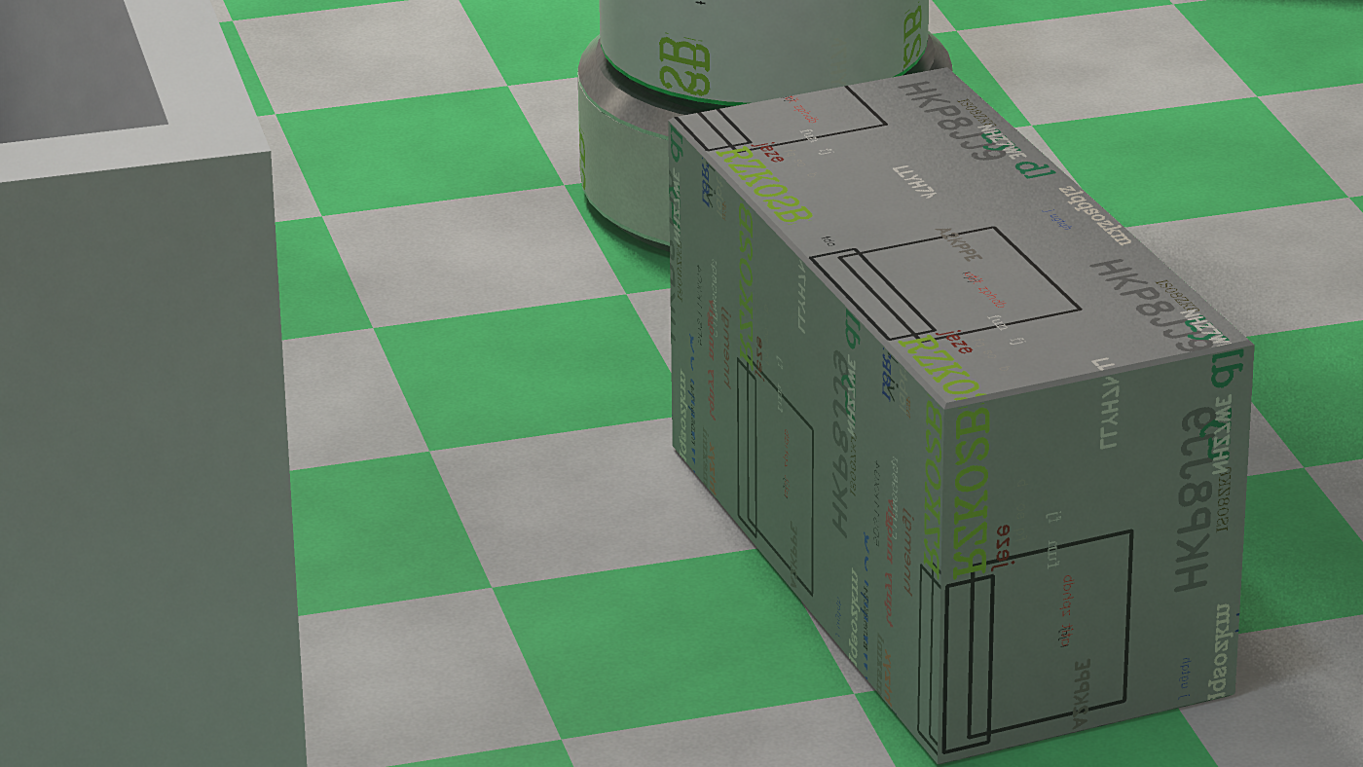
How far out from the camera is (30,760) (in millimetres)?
724

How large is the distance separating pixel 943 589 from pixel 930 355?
0.138 feet

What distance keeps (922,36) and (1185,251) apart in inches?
2.99

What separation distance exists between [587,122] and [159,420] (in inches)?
13.53

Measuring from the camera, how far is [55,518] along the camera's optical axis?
27.77 inches

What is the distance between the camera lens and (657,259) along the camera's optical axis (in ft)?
3.371

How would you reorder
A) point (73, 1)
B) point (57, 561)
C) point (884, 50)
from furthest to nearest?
point (884, 50) > point (73, 1) > point (57, 561)

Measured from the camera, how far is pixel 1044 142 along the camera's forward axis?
3.539 ft

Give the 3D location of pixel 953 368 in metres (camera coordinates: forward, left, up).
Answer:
(0.821, -0.049, 0.003)

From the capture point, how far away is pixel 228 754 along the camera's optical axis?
73.3cm

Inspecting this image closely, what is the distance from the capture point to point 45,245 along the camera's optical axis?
68.3cm

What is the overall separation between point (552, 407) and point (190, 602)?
0.256m

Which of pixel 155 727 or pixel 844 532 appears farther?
pixel 844 532

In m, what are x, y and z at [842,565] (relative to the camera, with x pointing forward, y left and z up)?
(0.871, -0.031, -0.034)

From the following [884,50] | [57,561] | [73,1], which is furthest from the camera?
[884,50]

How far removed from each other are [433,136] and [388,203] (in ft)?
0.120

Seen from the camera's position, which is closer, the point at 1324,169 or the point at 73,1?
the point at 73,1

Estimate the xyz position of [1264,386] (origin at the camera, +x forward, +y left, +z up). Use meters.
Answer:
(0.972, -0.123, -0.001)

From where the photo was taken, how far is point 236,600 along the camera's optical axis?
2.362 ft

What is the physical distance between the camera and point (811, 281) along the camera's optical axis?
2.815 feet

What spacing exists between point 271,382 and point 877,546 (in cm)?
18.1

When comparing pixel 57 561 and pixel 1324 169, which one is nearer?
pixel 57 561

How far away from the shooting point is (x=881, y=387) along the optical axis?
835 mm
